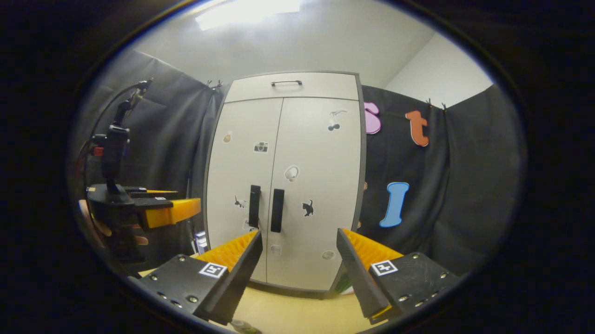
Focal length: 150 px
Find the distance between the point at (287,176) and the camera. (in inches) Approximately 16.3 inches
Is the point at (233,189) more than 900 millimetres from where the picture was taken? No
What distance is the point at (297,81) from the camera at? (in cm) Approximately 45.6 centimetres
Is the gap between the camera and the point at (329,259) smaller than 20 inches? Yes
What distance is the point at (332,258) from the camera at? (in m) Approximately 0.370 metres
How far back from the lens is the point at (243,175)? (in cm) Approximately 44.2 centimetres
